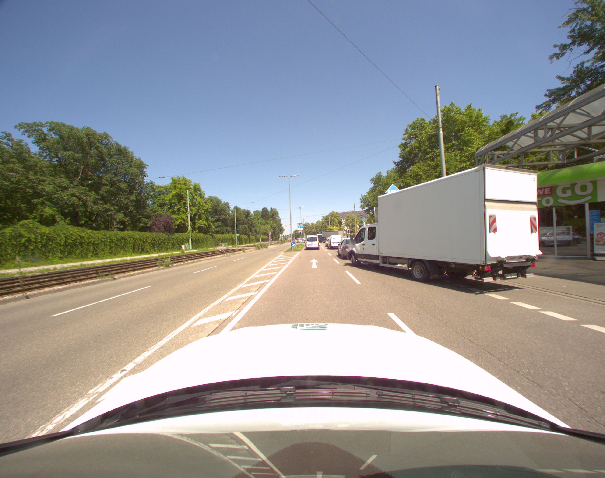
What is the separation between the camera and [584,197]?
9889mm

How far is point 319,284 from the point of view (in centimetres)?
733

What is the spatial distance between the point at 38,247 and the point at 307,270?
71.9 ft

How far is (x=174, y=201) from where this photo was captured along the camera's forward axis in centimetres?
4477

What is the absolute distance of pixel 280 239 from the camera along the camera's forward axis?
65293 millimetres

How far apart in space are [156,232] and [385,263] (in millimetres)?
34534

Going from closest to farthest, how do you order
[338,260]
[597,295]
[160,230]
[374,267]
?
[597,295], [374,267], [338,260], [160,230]

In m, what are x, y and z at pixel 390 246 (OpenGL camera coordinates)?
(3.39, -0.33, -9.15)

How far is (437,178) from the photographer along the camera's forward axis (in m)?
7.03

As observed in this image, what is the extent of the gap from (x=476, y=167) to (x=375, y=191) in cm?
5630

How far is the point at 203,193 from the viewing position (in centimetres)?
5059

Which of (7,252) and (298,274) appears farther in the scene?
(7,252)

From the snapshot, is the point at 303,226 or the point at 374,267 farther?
the point at 303,226

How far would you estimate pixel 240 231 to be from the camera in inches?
3053

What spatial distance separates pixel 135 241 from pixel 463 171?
3285 centimetres

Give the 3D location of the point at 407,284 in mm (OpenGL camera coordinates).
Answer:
(3189, -1463, -7148)

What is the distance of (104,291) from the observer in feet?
23.8

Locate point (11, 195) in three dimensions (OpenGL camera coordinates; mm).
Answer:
(-26288, 3735, -20122)

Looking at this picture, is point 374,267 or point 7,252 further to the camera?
point 7,252

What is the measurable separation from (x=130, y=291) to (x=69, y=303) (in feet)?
5.00

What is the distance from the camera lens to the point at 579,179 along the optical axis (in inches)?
364

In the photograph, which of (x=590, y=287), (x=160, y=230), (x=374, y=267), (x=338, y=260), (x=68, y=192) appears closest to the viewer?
(x=590, y=287)

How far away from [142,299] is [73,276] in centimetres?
924
